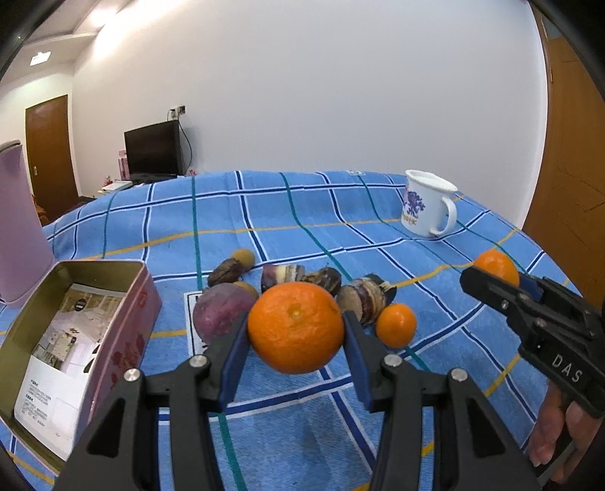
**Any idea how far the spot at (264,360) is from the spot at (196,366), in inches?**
1.3 inches

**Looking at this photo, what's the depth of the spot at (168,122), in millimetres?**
1286 millimetres

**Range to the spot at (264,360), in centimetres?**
9.7 centimetres

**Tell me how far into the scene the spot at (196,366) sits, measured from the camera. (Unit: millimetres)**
71 millimetres

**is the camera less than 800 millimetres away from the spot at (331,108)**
No

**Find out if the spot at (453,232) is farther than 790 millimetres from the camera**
No

